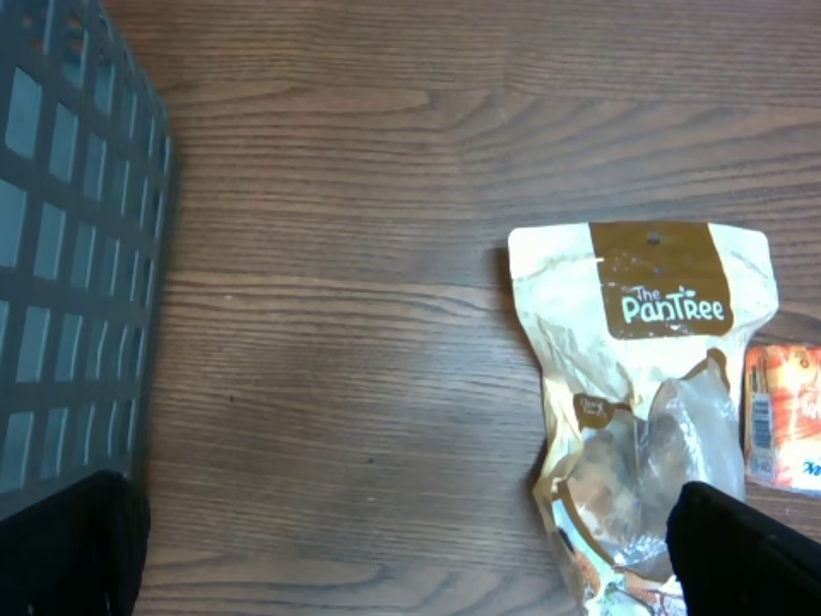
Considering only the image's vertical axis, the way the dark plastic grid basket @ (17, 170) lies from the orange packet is up.
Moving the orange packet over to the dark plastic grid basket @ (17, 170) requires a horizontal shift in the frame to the left.
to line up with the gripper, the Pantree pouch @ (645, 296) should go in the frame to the left.
